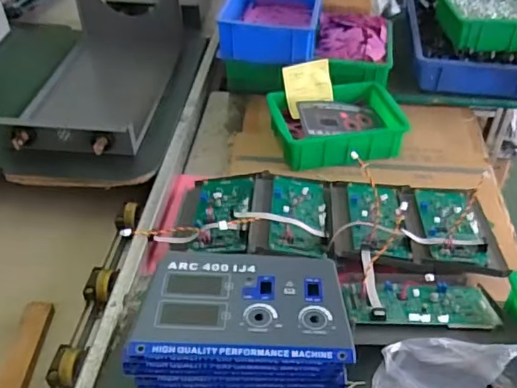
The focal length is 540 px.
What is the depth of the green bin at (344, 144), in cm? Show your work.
Edges: (274, 134), (408, 119)
Real span ≈ 26.6 cm
Span in the image = √((408 - 274)² + (134 - 119)²) = 135 px
Depth = focal length × real span / span in the image = 540 × 26.6 / 135 = 106.4 cm
